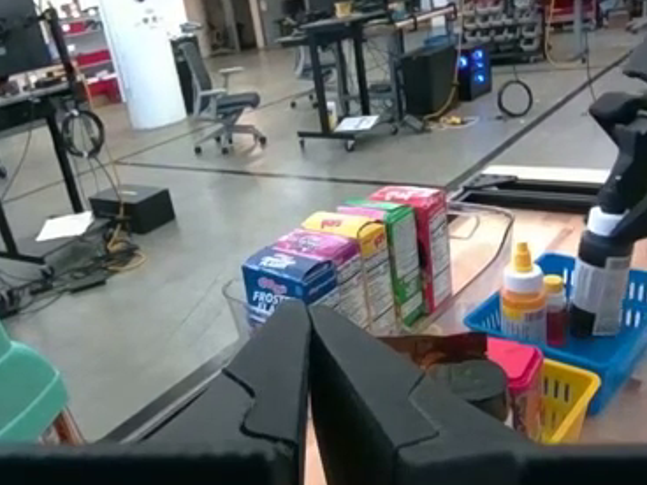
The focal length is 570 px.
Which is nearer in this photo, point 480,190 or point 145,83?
point 480,190

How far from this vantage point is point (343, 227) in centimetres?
51.6

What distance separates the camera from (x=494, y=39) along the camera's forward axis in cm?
447.4

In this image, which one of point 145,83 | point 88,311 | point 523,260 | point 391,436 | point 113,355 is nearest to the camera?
point 391,436

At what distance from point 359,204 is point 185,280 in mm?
1840

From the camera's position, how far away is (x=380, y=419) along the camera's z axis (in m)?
0.066

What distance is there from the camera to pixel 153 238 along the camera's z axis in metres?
2.807

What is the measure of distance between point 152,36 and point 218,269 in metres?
2.697

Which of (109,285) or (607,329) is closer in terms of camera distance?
(607,329)

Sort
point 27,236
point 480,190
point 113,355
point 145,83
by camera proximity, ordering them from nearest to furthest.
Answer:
point 480,190, point 113,355, point 27,236, point 145,83

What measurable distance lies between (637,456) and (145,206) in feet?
9.731

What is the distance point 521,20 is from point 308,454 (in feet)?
15.059

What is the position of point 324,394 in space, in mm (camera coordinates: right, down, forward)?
(0, 23, 89)

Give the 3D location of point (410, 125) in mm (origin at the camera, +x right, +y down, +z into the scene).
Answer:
(561, -773, 3830)

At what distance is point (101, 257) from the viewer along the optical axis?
2.665 m

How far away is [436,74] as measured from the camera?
12.208 ft

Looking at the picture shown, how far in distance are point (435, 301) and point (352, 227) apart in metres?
0.138

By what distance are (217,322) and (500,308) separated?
1.544m

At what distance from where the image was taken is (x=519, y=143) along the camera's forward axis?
3224 mm

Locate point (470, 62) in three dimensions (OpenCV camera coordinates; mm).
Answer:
(1004, -1253, 4059)

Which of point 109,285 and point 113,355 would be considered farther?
point 109,285

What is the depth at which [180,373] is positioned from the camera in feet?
5.546

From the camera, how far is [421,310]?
1.915ft
